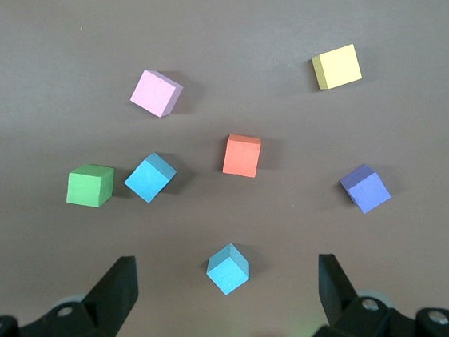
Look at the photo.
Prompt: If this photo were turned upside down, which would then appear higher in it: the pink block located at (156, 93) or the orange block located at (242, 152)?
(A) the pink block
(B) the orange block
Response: (B)

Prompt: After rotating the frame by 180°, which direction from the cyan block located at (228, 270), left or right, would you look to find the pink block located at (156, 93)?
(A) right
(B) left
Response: (A)

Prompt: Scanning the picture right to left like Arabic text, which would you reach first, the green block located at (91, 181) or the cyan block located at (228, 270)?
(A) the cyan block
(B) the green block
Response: (A)

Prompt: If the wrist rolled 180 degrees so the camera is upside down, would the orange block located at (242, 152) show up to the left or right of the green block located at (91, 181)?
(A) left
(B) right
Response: (A)

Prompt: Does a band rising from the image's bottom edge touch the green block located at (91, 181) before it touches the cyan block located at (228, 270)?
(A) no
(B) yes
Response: (A)

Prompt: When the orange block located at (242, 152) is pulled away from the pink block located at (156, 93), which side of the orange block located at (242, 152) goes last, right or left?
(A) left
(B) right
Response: (A)

